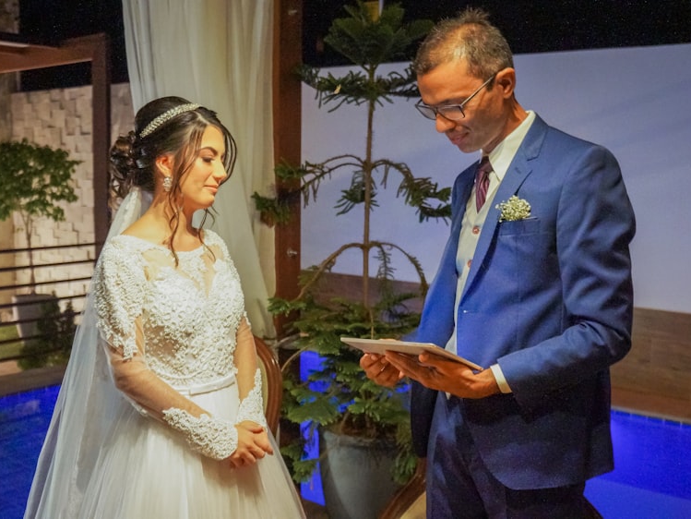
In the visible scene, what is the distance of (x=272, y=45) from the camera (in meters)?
2.89

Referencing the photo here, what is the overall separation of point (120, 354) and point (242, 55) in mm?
1476

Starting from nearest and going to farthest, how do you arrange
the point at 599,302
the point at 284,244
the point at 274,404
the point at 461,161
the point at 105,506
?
the point at 599,302
the point at 105,506
the point at 274,404
the point at 284,244
the point at 461,161

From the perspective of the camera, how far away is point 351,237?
5.36 m

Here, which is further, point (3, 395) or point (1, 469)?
point (3, 395)

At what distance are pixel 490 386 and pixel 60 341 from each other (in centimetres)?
338

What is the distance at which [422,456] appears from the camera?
1.88 meters

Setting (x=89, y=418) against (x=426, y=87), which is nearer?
(x=426, y=87)

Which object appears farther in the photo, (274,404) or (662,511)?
(662,511)

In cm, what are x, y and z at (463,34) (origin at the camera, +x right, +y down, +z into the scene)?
(26, -50, 160)

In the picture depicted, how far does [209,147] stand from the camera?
6.11 feet

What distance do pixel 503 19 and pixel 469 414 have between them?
317 centimetres

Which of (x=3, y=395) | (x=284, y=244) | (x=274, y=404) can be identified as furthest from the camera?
(x=3, y=395)

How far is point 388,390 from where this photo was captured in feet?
9.09

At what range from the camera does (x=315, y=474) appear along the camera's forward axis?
3757 mm

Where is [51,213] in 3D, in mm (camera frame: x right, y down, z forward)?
(-1596, -248, 3820)

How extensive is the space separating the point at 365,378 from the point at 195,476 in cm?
104

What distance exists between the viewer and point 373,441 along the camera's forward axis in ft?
9.32

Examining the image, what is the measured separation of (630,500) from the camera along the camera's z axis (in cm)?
361

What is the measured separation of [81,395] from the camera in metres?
1.98

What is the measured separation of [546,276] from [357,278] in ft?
12.8

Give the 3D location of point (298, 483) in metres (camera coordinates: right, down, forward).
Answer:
(-0.19, 0.92, 2.92)

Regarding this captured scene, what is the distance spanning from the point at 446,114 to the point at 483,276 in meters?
0.38
